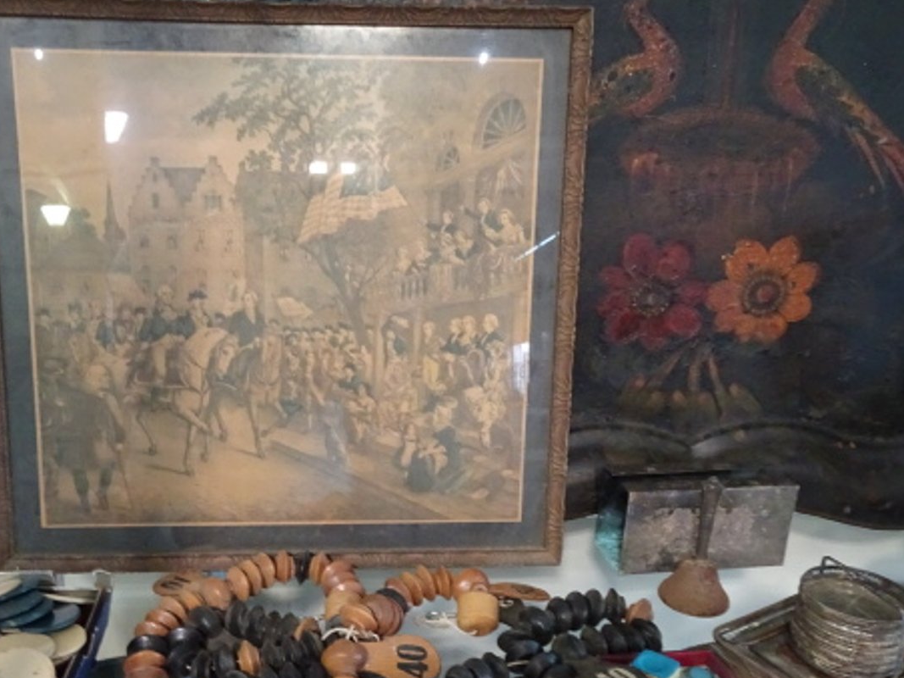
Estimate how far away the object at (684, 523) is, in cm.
70.0
